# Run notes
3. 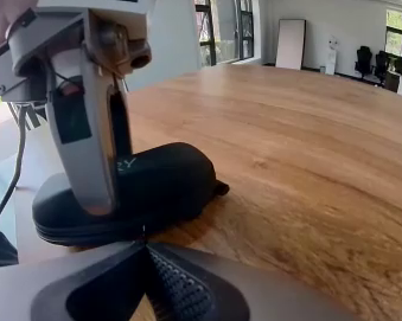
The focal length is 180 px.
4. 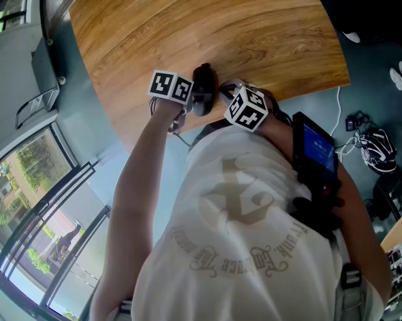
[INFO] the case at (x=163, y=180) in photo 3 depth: 5 inches.
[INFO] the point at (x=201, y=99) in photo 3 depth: 17 inches.
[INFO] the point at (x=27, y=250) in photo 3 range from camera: 4 inches.
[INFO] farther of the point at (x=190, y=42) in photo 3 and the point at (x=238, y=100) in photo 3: The point at (x=190, y=42) in photo 3.
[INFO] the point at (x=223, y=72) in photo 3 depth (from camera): 27 inches.
